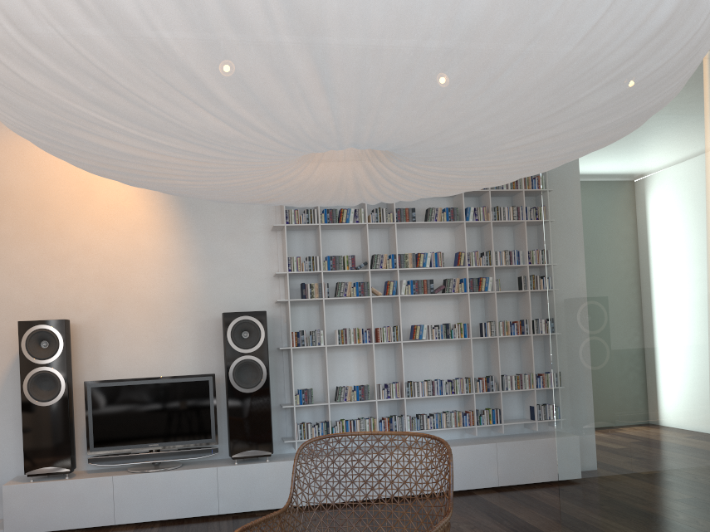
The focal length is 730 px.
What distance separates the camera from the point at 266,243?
5.27 m

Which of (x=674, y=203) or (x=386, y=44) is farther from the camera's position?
(x=674, y=203)

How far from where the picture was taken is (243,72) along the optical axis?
110 cm

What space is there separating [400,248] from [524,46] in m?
4.36

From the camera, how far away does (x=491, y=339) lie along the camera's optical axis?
540 centimetres

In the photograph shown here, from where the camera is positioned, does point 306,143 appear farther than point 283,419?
No

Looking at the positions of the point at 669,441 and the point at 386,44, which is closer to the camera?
the point at 386,44

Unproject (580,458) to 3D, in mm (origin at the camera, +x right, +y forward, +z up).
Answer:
(933, 2967, -797)

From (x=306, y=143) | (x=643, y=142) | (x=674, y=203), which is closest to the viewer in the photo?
(x=306, y=143)

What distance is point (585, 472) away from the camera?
115 inches

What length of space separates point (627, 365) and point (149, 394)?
10.7 feet

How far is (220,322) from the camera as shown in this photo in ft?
16.9

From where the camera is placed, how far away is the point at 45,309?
4.95m

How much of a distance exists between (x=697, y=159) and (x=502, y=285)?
337 centimetres

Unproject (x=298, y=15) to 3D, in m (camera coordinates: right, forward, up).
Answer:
(-0.07, 0.99, 0.33)

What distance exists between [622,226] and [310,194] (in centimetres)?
136

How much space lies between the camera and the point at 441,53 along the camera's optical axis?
1.08 m

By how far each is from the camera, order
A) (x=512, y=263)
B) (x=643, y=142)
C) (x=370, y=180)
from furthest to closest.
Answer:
(x=512, y=263) > (x=643, y=142) > (x=370, y=180)

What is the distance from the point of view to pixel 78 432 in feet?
16.0

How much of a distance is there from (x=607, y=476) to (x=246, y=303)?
120 inches

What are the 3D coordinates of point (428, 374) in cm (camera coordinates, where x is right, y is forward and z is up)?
(55, 538, -81)

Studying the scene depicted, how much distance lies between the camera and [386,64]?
3.56 ft

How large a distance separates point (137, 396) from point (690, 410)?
3.58 meters
